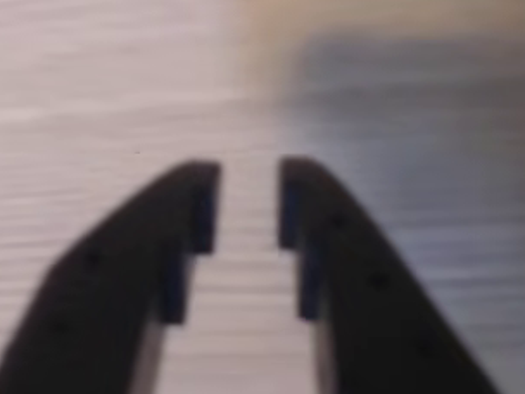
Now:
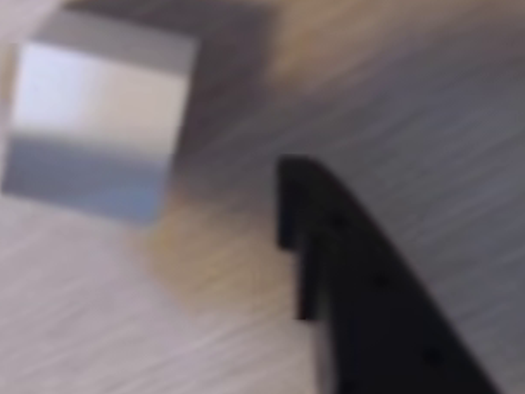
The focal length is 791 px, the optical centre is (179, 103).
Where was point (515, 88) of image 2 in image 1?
out of view
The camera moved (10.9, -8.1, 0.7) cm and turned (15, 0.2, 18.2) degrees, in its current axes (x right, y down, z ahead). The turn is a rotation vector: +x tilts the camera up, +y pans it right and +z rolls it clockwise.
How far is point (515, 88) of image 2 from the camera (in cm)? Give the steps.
In image 1: out of view, so can't triangulate
Depth by eye ≈ 14.6 cm
